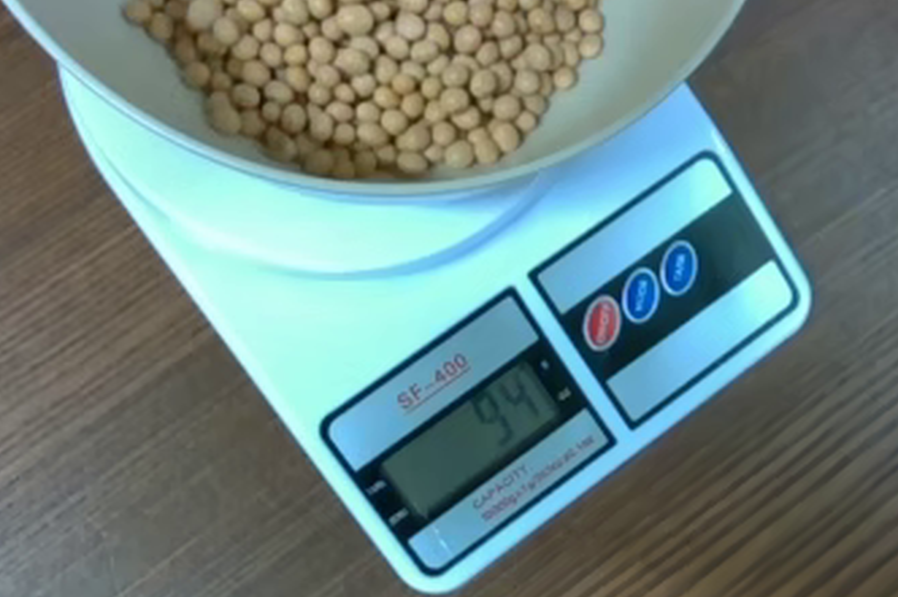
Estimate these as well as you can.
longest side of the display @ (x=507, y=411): 2.0 inches
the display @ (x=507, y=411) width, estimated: 0.8 inches
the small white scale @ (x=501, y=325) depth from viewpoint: 9.8 inches
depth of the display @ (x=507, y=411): 9.9 inches
